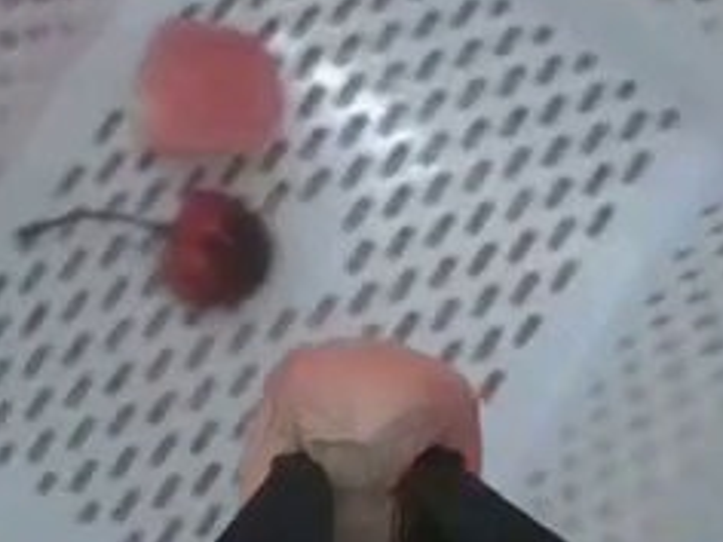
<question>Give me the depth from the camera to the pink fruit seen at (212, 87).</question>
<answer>approximately 20.2 cm</answer>
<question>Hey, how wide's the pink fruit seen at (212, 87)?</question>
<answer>approximately 2.9 cm</answer>
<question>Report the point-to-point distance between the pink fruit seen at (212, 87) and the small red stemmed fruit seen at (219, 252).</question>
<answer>approximately 3.4 cm</answer>
